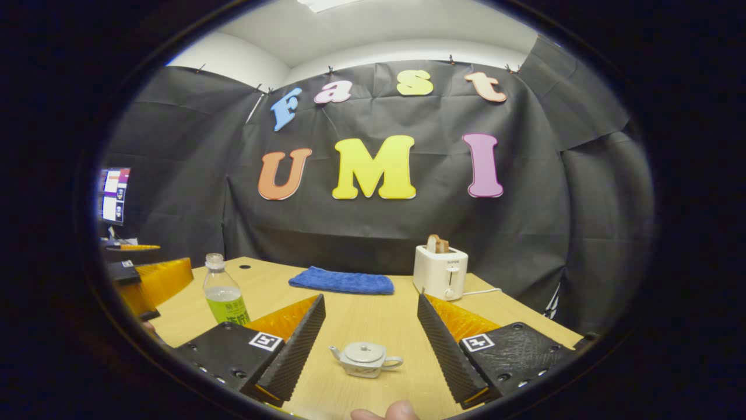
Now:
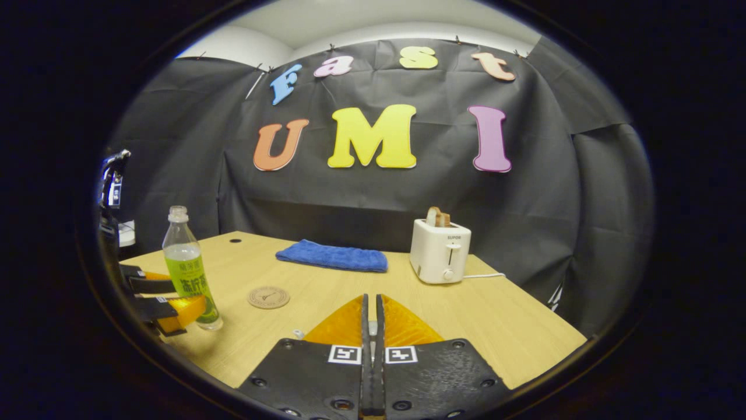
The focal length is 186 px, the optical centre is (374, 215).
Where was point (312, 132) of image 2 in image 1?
[315, 162]
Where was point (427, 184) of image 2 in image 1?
[426, 212]
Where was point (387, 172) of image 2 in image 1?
[389, 203]
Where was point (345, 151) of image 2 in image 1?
[348, 183]
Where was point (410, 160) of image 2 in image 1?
[410, 191]
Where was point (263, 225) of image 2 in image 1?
[269, 251]
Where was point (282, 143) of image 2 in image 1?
[287, 172]
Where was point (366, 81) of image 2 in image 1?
[366, 110]
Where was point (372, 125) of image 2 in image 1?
[373, 157]
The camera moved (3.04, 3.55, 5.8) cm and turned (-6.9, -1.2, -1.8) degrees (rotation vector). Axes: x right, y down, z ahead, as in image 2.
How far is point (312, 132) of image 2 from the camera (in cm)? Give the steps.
Match in image 1: (315, 162)
Lens distortion: too large to triangulate
Depth ~ 72.8 cm
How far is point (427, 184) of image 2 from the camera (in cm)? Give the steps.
Match in image 1: (426, 212)
Lens distortion: small
Corrected for the turn = (426, 212) rotated by (6.9, 1.2, 1.8) degrees = (431, 191)
Shift in y = 191 - 184 = 7 px, too small to triangulate
Depth ~ 63.3 cm
